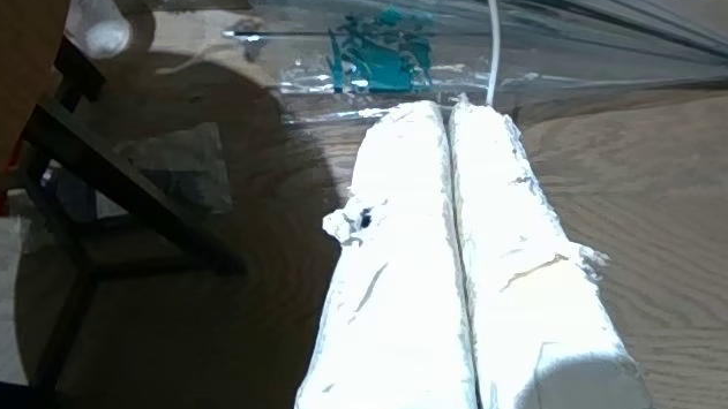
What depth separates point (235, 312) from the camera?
76.1 centimetres

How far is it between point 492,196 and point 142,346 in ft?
2.371

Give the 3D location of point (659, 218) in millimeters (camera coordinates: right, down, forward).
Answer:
(303, 14, 752)

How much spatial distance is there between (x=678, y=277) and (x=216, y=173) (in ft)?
1.623

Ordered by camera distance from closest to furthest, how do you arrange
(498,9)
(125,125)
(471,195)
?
(471,195), (498,9), (125,125)

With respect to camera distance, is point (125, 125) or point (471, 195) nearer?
point (471, 195)

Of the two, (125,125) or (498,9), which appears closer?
(498,9)

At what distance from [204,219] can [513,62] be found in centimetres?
36.3

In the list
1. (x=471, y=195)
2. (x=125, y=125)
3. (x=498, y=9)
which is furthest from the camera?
(x=125, y=125)

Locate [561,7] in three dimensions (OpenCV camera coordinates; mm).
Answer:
(185, -185, 681)

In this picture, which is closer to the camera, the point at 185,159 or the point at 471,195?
the point at 471,195

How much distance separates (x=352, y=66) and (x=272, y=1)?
3.89 inches

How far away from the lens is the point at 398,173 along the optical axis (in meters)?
0.095

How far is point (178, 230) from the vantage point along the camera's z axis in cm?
60.8

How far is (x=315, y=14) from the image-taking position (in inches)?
27.92

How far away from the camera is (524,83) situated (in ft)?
2.405

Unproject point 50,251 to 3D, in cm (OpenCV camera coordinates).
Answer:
(-33.7, 5.0, 80.1)

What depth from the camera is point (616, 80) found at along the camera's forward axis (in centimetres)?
74.1

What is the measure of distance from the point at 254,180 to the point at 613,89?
394 millimetres

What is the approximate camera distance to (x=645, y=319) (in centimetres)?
72.9

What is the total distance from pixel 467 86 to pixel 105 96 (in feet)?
1.390

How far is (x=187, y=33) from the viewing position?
34.61 inches

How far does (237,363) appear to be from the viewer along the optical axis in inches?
29.38
